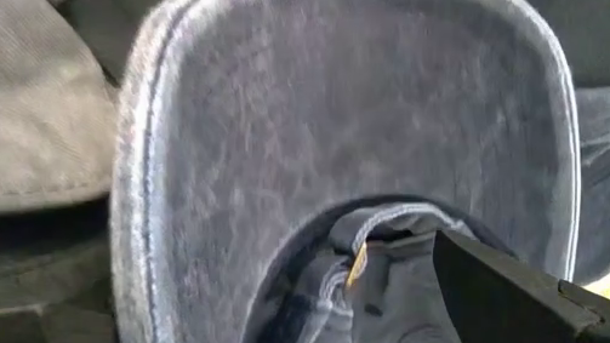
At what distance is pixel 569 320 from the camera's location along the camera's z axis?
0.206 feet

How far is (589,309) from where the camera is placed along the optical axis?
0.07 metres

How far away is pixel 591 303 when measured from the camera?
6.8 cm

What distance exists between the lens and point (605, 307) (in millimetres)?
68

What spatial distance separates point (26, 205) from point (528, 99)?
0.15 meters

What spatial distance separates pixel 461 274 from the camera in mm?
92

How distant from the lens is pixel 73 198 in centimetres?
9.4

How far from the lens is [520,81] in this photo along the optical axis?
132 mm

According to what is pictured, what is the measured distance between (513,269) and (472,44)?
7.7cm

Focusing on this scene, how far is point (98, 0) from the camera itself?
0.10 m

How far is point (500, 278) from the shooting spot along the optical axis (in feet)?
0.26

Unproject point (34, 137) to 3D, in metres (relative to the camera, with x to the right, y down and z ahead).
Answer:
(-0.065, -0.008, 0.094)

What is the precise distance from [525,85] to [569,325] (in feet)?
0.31

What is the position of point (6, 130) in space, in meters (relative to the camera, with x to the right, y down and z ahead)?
(-0.069, -0.009, 0.090)

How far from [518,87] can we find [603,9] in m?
0.08

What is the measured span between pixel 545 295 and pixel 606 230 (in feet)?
0.78

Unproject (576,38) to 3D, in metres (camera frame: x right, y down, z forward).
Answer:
(0.119, -0.058, 0.171)

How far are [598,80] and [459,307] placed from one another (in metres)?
0.14
